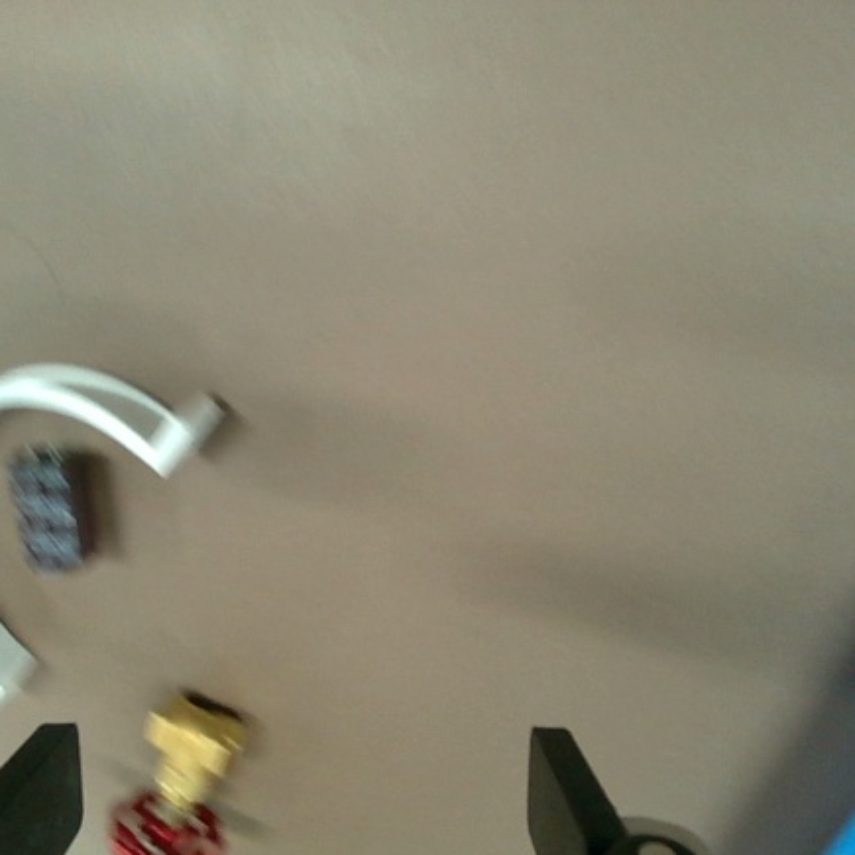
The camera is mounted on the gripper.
which way from the small dark module at (46, 506) are the jaws in the image, right or left?

right

Where is the red handle at (170, 840) vertically in the frame compared to the small dark module at (46, 506), up or down?

down

Suppose the gripper slides to the right. Is it moving away from the red handle at (170, 840)? Return a boolean.

true

